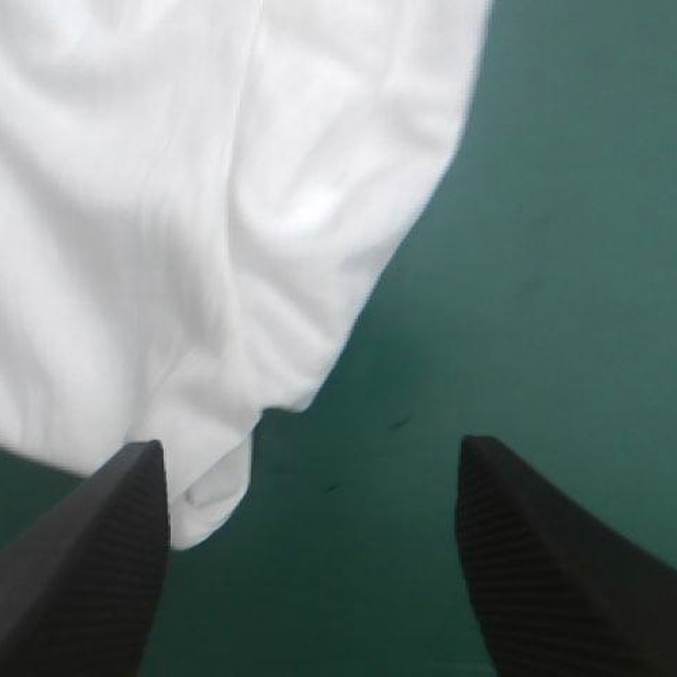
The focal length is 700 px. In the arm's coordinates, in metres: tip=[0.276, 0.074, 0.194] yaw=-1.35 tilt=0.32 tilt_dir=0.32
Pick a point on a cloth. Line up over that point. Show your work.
Cloth: pixel (130, 212)
Going straight down, the gripper lands at: (309, 392)
Gap right in the image ~ -0.060 m
Gap up in the image ~ 0.058 m
Image right, in the arm's axes = (cos(yaw), sin(yaw)) = (cos(-1.35), sin(-1.35)) = (0.219, -0.976)
Image up, in the arm's axes = (-sin(yaw), cos(yaw)) = (0.976, 0.219)
Move = gap right * image right + gap up * image up = -0.060 * (0.219, -0.976) + 0.058 * (0.976, 0.219) = (0.043, 0.071) m
Target = tip + move = (0.276, 0.074) + (0.043, 0.071) = (0.319, 0.145) m
Distance to move = sqrt(0.043**2 + 0.071**2) = 0.083 m
Lined up to begin with (within 0.02 m)? 0.083 >= 0.02, so no
